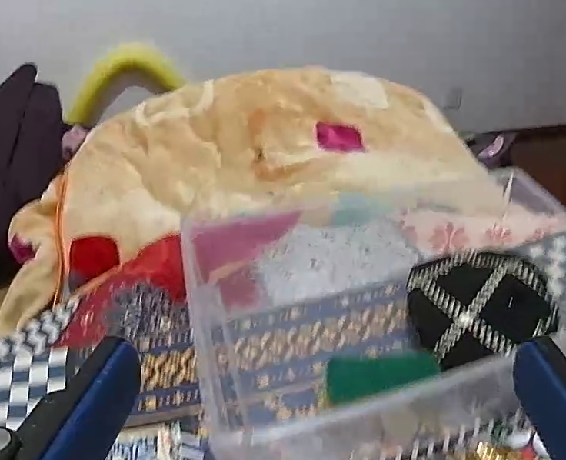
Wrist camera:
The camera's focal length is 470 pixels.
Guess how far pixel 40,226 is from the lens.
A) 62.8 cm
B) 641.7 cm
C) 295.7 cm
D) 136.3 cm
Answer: A
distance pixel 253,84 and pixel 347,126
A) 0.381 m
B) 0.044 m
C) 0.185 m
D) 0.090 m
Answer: C
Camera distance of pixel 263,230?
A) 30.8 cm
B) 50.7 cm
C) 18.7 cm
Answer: A
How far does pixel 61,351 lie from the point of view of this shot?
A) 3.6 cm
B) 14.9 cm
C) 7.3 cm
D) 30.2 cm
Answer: D
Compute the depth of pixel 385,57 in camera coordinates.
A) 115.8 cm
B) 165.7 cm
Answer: B
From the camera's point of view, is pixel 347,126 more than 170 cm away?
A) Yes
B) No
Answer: B
